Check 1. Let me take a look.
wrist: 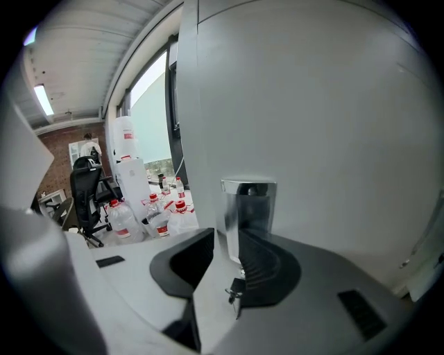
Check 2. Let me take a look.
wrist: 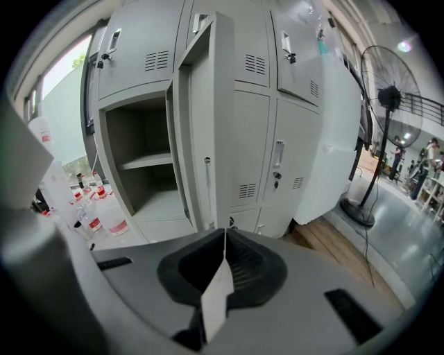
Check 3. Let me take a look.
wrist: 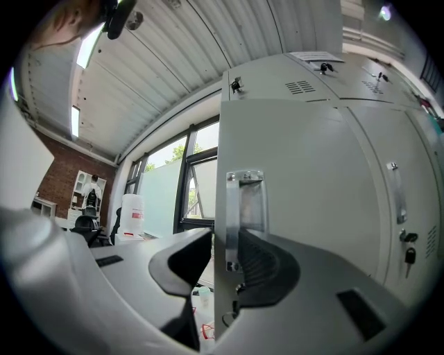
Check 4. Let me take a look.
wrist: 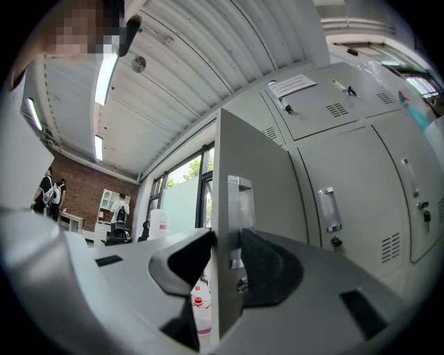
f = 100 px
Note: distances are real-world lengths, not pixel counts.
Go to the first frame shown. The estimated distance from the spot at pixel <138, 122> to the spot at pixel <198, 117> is 90.5 in.
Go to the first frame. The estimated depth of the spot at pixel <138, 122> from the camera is 58.1 in.
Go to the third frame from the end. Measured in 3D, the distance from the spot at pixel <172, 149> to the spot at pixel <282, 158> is 15.7 in.
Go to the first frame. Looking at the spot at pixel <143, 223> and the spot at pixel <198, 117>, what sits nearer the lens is the spot at pixel <198, 117>.
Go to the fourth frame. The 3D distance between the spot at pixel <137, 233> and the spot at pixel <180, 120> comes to 134.4 in.
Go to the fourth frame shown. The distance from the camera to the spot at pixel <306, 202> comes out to 9.1 in.
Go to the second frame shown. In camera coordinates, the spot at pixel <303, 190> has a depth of 20.1 in.
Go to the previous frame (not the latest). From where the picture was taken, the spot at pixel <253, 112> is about 9.0 in away.
